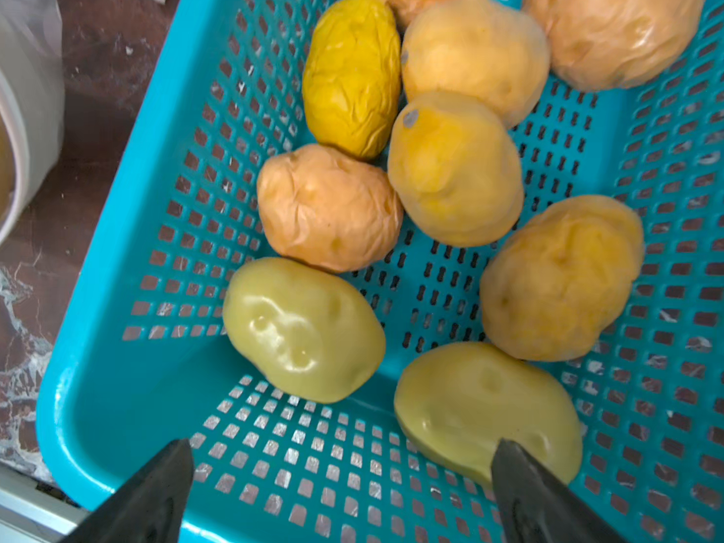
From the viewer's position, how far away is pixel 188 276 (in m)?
0.157

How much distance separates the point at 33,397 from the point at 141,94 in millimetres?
214

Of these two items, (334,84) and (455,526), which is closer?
(455,526)

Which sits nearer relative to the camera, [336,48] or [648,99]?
[336,48]

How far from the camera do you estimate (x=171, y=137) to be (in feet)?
0.415

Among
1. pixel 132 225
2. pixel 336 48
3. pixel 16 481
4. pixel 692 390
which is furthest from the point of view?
pixel 16 481

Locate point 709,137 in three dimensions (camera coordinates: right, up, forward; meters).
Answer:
(0.173, 0.063, 0.177)

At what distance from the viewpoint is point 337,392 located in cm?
17.3

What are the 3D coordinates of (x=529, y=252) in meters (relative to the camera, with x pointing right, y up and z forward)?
(0.082, 0.009, 0.170)

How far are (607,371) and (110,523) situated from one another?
0.215 meters

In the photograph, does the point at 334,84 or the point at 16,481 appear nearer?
the point at 334,84

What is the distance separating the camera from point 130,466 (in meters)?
0.122

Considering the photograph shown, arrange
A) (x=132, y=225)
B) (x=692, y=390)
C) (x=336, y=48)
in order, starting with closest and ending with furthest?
(x=132, y=225) < (x=692, y=390) < (x=336, y=48)

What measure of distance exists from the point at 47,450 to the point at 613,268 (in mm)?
242

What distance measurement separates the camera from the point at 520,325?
168 mm

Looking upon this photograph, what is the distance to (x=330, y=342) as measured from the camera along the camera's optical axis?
0.164 meters

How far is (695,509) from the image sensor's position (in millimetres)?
132

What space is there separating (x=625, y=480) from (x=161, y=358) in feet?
0.731

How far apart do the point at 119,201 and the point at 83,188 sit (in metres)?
0.153

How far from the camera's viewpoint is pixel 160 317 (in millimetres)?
147

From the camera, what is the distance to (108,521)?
6.3 cm

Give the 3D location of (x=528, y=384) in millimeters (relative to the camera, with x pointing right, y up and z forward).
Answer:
(83, -53, 173)

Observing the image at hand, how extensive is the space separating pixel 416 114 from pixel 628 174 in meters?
0.148
